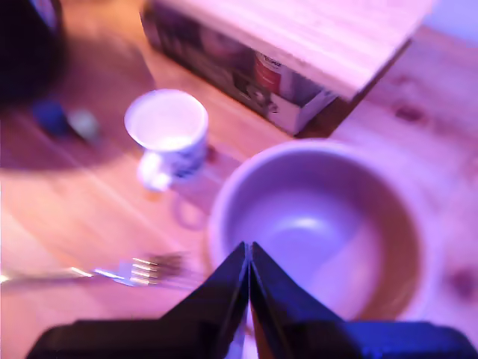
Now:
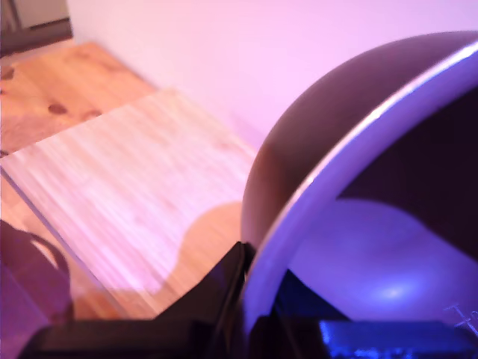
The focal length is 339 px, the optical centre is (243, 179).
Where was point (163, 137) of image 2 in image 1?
out of view
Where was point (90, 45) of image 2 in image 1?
out of view
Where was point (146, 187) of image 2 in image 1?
out of view
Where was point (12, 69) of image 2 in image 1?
out of view
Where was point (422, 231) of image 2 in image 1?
out of view
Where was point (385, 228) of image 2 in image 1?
out of view
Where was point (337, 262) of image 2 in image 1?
out of view
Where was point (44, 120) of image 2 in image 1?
out of view
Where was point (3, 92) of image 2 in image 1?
out of view
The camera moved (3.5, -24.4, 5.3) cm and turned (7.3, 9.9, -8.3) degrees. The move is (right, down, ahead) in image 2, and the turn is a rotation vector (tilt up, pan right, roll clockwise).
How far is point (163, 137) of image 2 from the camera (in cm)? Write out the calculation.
Same point in image 1: out of view, so can't triangulate
Estimated depth ≈ 49.8 cm
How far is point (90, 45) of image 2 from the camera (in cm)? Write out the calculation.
Same point in image 1: out of view, so can't triangulate
Estimated depth ≈ 77.9 cm
